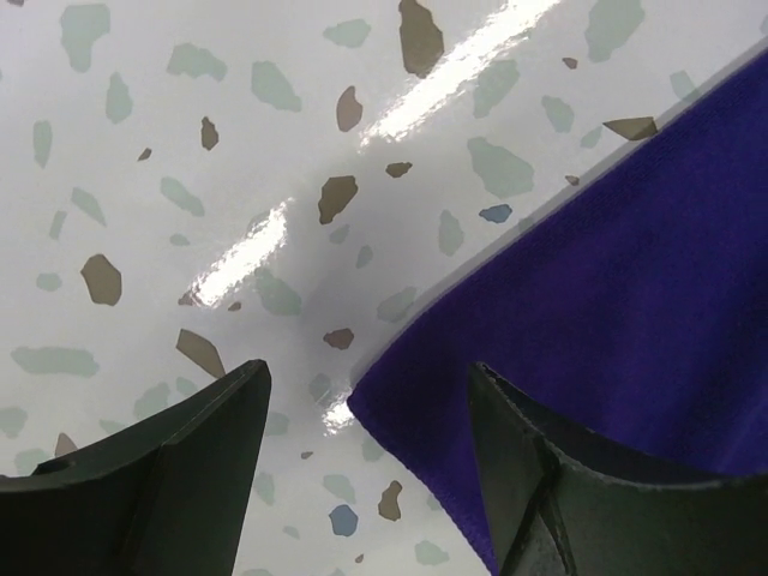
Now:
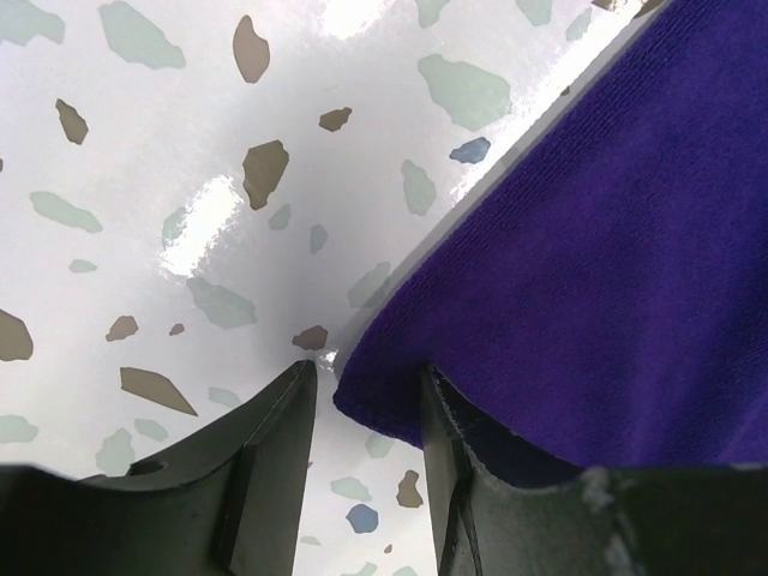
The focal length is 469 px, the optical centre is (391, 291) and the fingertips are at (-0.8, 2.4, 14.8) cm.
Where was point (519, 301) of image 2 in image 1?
[513, 345]
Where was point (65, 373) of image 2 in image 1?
[136, 324]
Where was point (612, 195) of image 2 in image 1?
[597, 271]
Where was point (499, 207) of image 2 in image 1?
[507, 262]
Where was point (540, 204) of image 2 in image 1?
[540, 266]
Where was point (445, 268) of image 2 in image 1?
[458, 302]
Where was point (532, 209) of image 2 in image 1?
[533, 269]
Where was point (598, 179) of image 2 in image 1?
[586, 256]
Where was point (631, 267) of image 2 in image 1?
[608, 334]
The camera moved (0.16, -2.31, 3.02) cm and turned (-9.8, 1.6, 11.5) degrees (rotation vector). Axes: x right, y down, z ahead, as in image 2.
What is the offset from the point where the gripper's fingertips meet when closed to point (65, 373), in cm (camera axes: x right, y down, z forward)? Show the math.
Match in image 1: (136, 324)
Lens distortion: small
Corrected for the turn = (136, 324) rotated by (9.8, -1.6, -11.5) degrees = (124, 296)
Shift in y = 296 − 373 = -77 px
Pixels from centre = 296 − 291 = 5 px
Depth = (focal length × move down − pixels from centre × move ahead) ÷ shift = (469 × (-2.31) − 5 × 3.02) ÷ (-77) = (-1083.39 − 15.1) ÷ (-77) = -1098.49 ÷ (-77) = 14.3 cm
Right of the camera ≈ -10.1 cm
Down from the camera ≈ 2.5 cm
Offset = (right, down, depth) − fingertips = (-10.1, 2.5, 14.3) − (-0.8, 2.4, 14.8) = (-9.3, 0.1, -0.5) cm
Between the fingers? no
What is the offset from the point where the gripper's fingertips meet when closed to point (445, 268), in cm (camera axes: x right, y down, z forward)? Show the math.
Match in image 1: (458, 302)
Lens distortion: small
Corrected for the turn = (458, 302) rotated by (9.8, -1.6, -11.5) degrees = (438, 209)
Shift in y = 209 − 268 = -59 px
Pixels from centre = 209 − 291 = -82 px
Depth = (focal length × move down − pixels from centre × move ahead) ÷ shift = (469 × (-2.31) − (-82) × 3.02) ÷ (-59) = (-1083.39 − (-247.64)) ÷ (-59) = -835.75 ÷ (-59) = 14.2 cm
Right of the camera = (x − centre x) × depth ÷ focal length = (445 − 391) × 14.2 ÷ 469 = 1.6 cm
Down from the camera = (y − centre y) × depth ÷ focal length = (268 − 291) × 14.2 ÷ 469 = -0.7 cm
Offset = (right, down, depth) − fingertips = (1.6, -0.7, 14.2) − (-0.8, 2.4, 14.8) = (2.4, -3.1, -0.6) cm
Between the fingers? no
